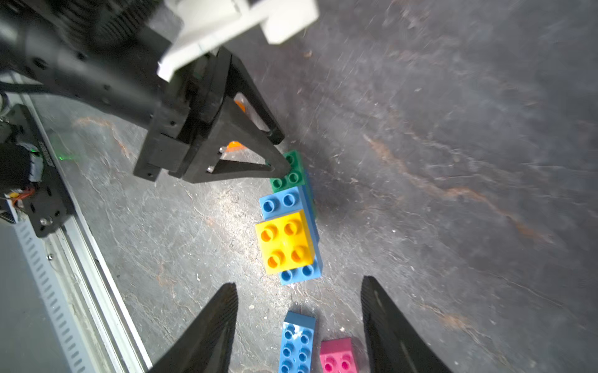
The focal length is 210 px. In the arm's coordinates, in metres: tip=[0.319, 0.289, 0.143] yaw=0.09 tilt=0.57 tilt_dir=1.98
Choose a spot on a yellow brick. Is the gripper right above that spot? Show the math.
Yellow brick: pixel (285, 238)
Spot straight below the gripper: (310, 263)
Gap right in the image ≈ -0.017 m
Gap up in the image ≈ 0.017 m
Image right, in the arm's axes = (cos(yaw), sin(yaw)) = (cos(0.09), sin(0.09)) = (0.996, 0.090)
Image up, in the arm's axes = (-sin(yaw), cos(yaw)) = (-0.090, 0.996)
Move = gap right × image right + gap up × image up = -0.017 × (0.996, 0.090) + 0.017 × (-0.090, 0.996) = (-0.018, 0.015) m
New position = tip + move = (0.319, 0.289) + (-0.018, 0.015) = (0.301, 0.304) m
Distance to move = √((-0.018)² + 0.015²) = 0.023 m
Lined up (within 0.02 m)? 0.023 ≥ 0.02, so no
